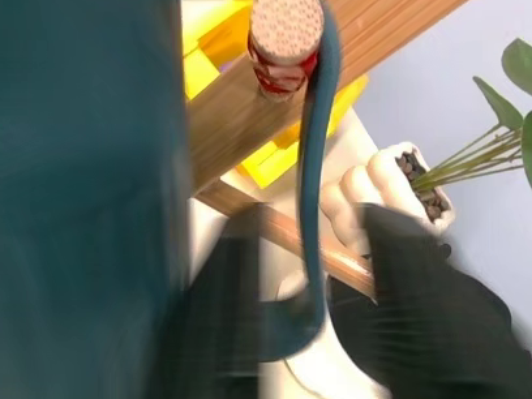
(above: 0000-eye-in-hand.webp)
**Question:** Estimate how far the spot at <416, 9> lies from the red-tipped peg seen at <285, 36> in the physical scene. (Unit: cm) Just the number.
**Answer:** 5.6

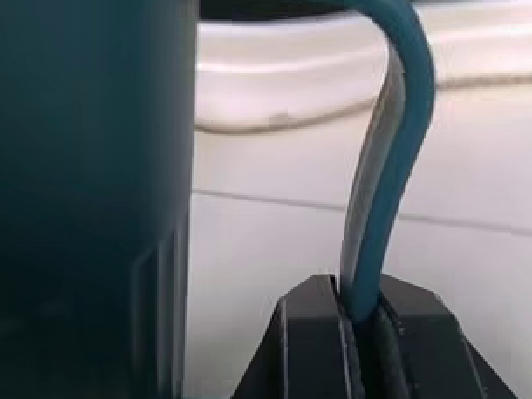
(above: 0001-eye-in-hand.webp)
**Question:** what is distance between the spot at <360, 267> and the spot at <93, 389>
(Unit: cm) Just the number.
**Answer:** 3.2

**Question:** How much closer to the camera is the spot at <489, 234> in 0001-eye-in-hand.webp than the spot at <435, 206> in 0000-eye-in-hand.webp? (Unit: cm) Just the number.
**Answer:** 25.0

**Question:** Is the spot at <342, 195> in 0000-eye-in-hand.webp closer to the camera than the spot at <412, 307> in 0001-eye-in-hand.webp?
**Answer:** no

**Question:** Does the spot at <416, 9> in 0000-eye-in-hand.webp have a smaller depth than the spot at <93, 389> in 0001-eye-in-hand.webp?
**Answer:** no

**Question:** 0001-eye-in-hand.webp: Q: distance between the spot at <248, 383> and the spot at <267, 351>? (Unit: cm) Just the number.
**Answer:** 0.5

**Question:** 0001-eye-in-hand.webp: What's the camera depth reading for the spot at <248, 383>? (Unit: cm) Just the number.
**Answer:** 6.9

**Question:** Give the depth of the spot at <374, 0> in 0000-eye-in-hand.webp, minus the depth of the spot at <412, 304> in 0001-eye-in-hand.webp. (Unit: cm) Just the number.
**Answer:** 3.6

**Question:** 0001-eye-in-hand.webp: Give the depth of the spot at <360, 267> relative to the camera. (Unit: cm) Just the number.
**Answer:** 7.8

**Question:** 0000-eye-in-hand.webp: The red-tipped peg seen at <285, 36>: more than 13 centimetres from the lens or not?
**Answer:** no

